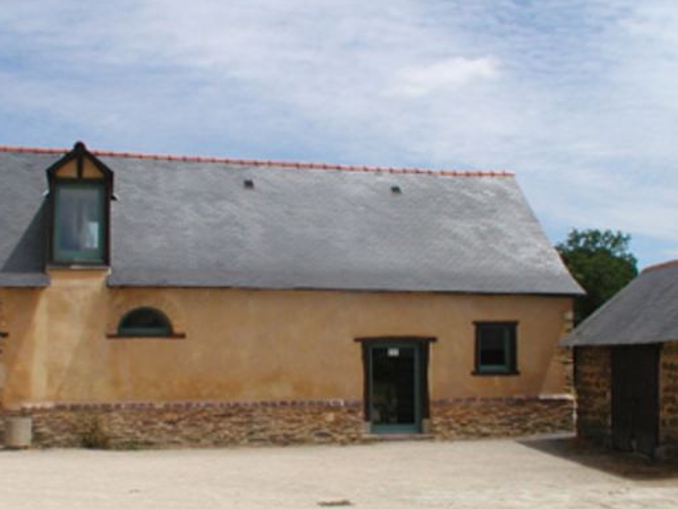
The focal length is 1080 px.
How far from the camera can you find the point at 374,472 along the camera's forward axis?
15711 millimetres

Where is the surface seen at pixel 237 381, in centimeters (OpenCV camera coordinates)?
(-192, 239, 2027)

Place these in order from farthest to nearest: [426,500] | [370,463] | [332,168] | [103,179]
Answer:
[332,168] > [103,179] > [370,463] > [426,500]

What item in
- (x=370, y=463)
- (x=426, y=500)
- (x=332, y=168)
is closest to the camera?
(x=426, y=500)

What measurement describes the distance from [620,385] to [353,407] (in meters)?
5.12

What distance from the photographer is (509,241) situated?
23414mm

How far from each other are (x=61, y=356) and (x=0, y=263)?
2.03 meters

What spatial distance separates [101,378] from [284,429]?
3.56 metres

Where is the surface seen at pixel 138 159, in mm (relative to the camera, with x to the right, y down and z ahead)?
(-4283, -2030, 22942)

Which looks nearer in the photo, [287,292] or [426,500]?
[426,500]

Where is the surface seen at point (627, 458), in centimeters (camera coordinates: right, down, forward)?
(458, 324, 1731)

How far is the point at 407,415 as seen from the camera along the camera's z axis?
2147 centimetres

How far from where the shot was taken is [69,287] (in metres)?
19.7

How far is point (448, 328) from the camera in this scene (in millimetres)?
21539

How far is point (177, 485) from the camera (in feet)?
45.6

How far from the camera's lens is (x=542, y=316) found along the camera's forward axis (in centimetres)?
2214

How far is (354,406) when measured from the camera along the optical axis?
20.8 m

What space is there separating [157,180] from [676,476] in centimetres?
1229

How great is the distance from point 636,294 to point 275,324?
22.0 ft

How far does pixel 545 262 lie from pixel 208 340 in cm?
745

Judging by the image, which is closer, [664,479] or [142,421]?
[664,479]

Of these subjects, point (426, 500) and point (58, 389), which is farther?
point (58, 389)

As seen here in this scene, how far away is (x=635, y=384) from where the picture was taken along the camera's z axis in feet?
58.3
